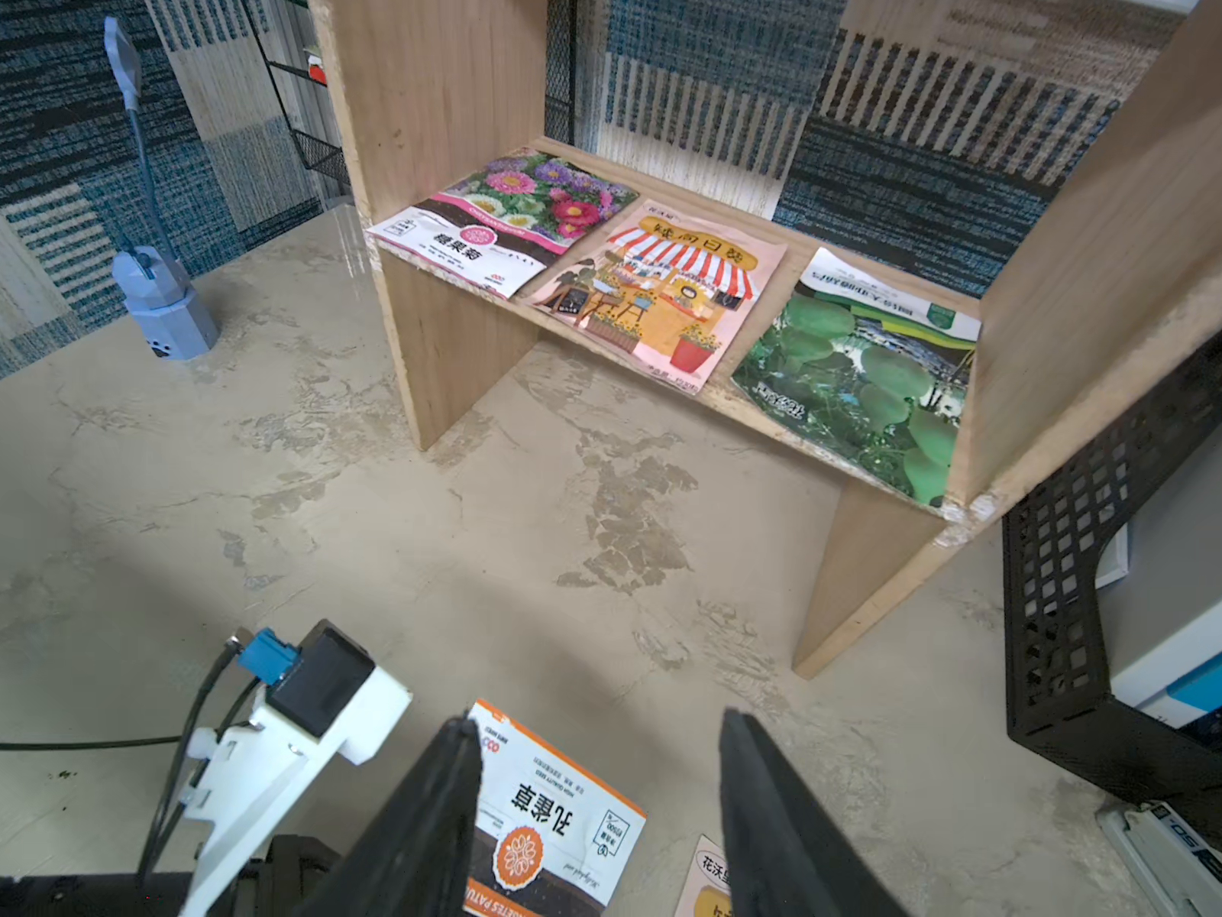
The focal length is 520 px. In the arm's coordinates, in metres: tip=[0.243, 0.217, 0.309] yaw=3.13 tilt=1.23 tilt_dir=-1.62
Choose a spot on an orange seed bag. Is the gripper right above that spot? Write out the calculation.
Orange seed bag: pixel (550, 819)
Going straight down, the gripper lands at: (553, 891)
Gap right in the picture ~ -0.004 m
Gap up in the picture ~ 0.024 m
Picture right, in the arm's axes = (cos(yaw), sin(yaw)) = (cos(3.13), sin(3.13)) = (-1.000, 0.012)
Picture up, in the arm's axes = (-sin(yaw), cos(yaw)) = (-0.012, -1.000)
Move = gap right * picture right + gap up * picture up = -0.004 * (-1.000, 0.012) + 0.024 * (-0.012, -1.000) = (0.004, -0.024) m
Goal = tip + move = (0.243, 0.217) + (0.004, -0.024) = (0.247, 0.193) m
Length of the move = sqrt(0.004**2 + (-0.024)**2) = 0.024 m
Lined up (within 0.02 m)? 0.024 >= 0.02, so no
